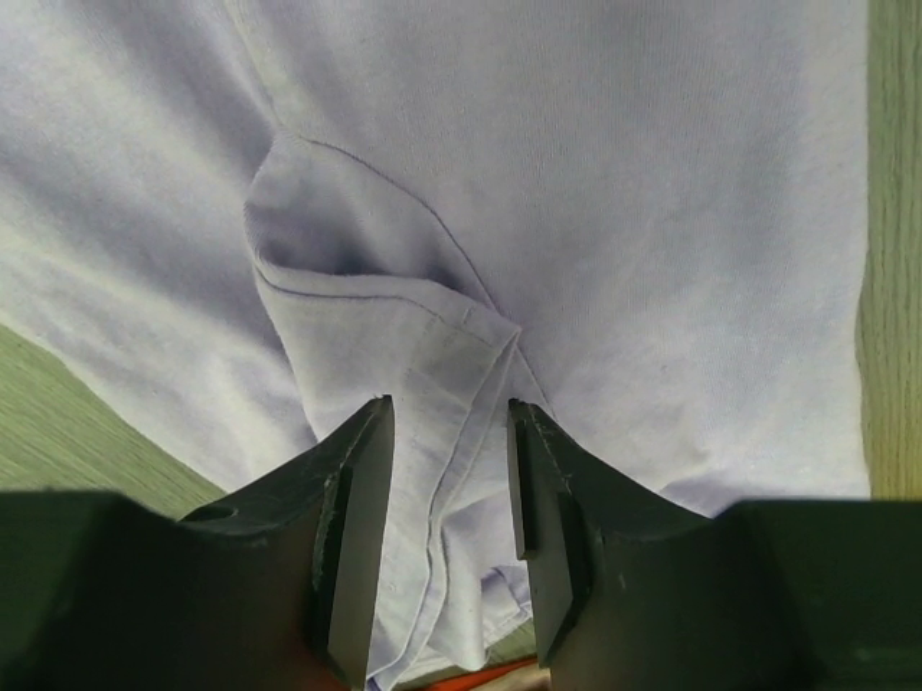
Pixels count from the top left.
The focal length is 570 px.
Input: The cloth at column 283, row 212: how far in front of the fingers, along the direction the hand points in millimeters? Leave out the unit.
Output: 25
Input: Can you confirm the jaws are lined up with the cloth at column 283, row 212 to within 44 mm? Answer yes or no.
Output: No.
